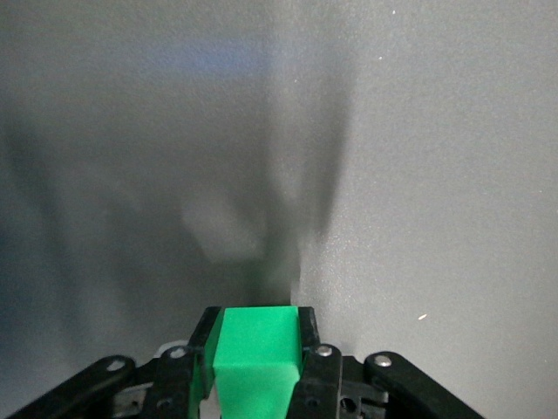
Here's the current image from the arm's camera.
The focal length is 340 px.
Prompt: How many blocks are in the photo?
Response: There is one block.

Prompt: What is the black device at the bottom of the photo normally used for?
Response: It is used for gripping and holding objects.

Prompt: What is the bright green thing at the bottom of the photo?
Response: A green block

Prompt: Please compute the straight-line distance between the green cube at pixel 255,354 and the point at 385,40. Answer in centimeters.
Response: 13.0

